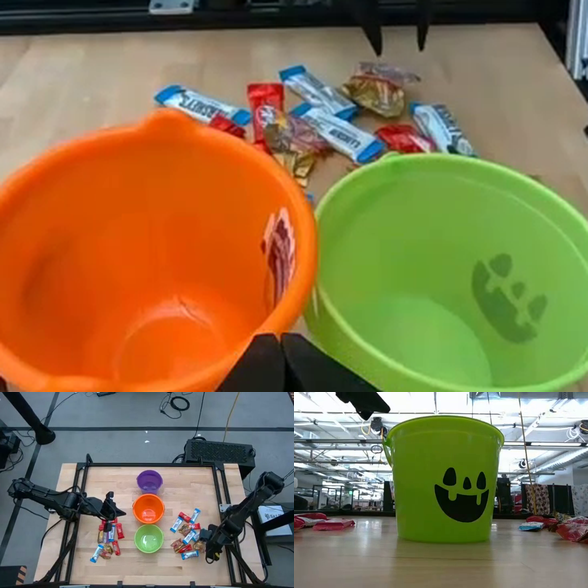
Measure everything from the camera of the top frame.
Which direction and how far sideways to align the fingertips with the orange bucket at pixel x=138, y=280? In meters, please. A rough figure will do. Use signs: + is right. -0.07
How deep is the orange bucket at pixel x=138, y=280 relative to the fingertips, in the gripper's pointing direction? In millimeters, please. 238
